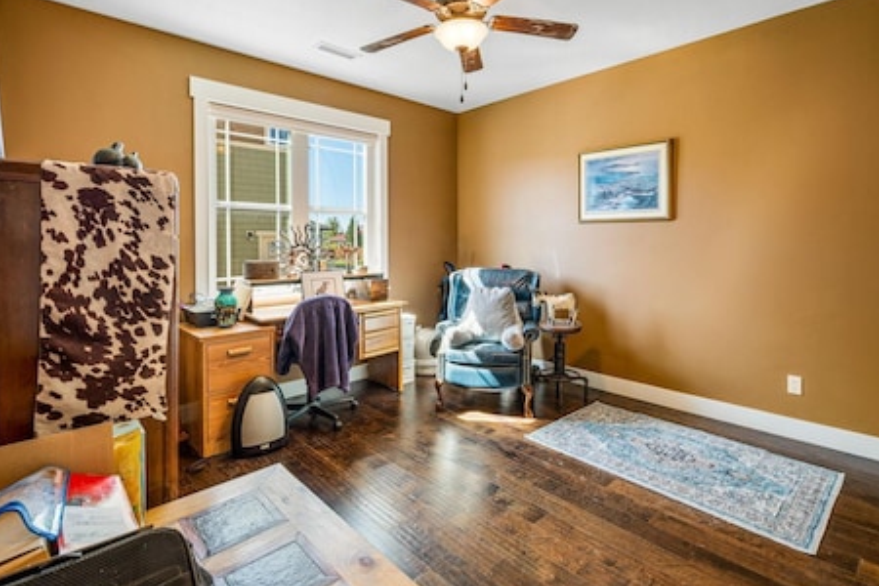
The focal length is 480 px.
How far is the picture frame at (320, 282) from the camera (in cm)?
358.0
